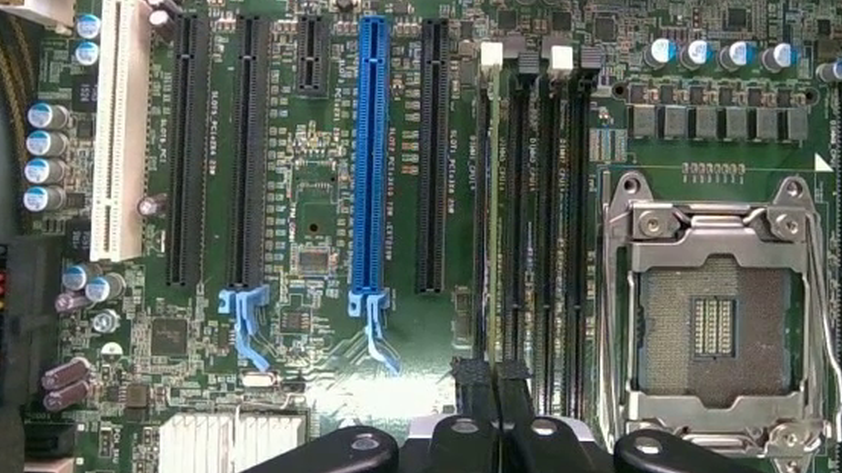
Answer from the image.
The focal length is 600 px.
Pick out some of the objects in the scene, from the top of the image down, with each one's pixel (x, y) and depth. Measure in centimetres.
- black expansion slot: [192, 43], 19.8 cm
- cylindrical capacitor: [658, 53], 19.9 cm
- cylindrical capacitor: [693, 55], 19.9 cm
- cylindrical capacitor: [736, 57], 19.9 cm
- cylindrical capacitor: [777, 58], 20.0 cm
- black expansion slot: [434, 108], 20.2 cm
- cylindrical capacitor: [41, 116], 19.5 cm
- cylindrical capacitor: [37, 171], 19.3 cm
- black expansion slot: [245, 262], 19.8 cm
- cylindrical capacitor: [110, 286], 19.5 cm
- cylindrical capacitor: [78, 368], 19.6 cm
- cylindrical capacitor: [58, 400], 18.9 cm

